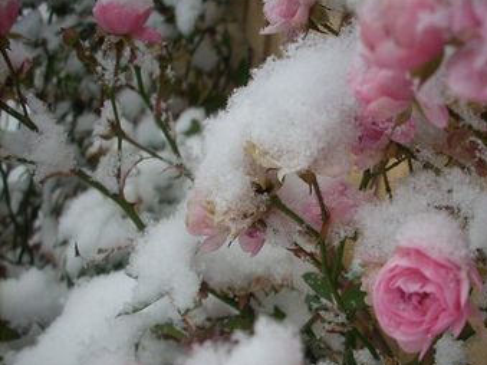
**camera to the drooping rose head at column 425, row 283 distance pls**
Around 15.1 inches.

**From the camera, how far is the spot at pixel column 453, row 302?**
Around 14.9 inches.

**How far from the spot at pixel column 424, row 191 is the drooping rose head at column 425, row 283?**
Around 3.1 inches.

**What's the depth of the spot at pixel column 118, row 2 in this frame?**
Around 21.4 inches.

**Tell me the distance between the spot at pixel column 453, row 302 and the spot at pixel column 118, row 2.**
Around 10.6 inches.

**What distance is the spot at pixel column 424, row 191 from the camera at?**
Around 17.8 inches.

